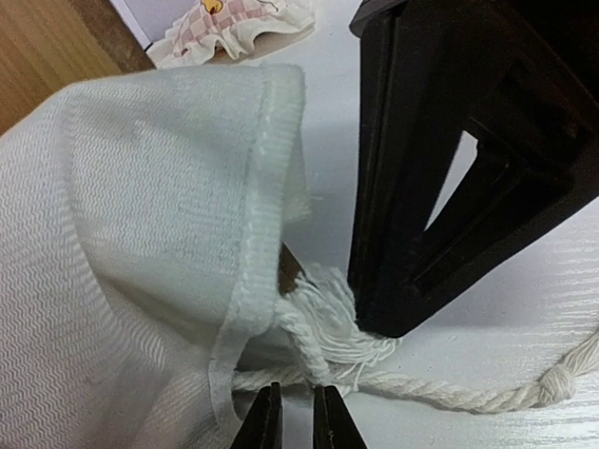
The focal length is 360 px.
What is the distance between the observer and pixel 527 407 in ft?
0.306

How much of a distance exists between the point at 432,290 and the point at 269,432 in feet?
0.167

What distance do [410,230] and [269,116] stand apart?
0.036 meters

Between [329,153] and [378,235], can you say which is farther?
[329,153]

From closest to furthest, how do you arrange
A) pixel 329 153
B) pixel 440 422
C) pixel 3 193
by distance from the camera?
pixel 3 193 < pixel 440 422 < pixel 329 153

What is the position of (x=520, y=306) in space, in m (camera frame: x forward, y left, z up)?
(0.115, -0.083, -0.031)

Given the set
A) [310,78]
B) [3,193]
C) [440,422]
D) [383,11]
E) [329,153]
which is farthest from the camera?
[310,78]

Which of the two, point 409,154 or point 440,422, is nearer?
point 409,154

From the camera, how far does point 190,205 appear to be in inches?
2.56

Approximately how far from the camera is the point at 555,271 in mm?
116

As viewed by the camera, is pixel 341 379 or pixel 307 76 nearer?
pixel 341 379

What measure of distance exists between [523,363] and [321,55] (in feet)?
0.883

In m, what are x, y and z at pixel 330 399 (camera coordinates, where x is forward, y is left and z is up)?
(0.083, -0.008, -0.044)

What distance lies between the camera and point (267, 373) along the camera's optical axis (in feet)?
0.406

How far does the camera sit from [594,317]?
0.099 m

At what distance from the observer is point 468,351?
11.4 cm

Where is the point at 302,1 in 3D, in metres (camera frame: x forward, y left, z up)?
(0.334, -0.003, 0.238)

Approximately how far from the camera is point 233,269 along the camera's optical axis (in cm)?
7.0

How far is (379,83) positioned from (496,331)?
0.098m

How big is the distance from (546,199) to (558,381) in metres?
0.071

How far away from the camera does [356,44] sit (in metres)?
0.272

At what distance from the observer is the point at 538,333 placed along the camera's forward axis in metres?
0.106

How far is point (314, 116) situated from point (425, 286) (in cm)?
17.0
